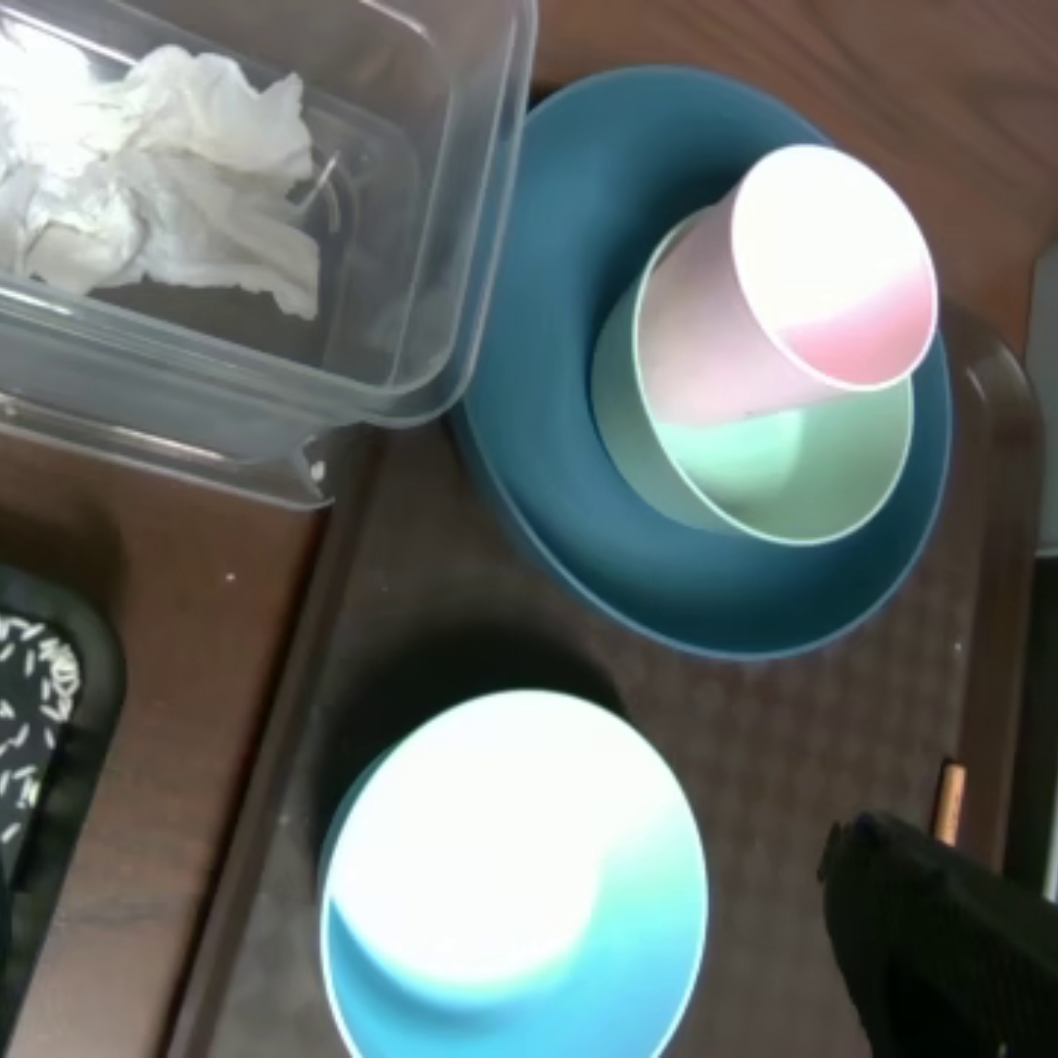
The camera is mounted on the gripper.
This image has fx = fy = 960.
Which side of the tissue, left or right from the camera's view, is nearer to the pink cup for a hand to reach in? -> right
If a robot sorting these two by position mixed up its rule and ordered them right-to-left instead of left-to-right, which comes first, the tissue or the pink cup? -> the pink cup
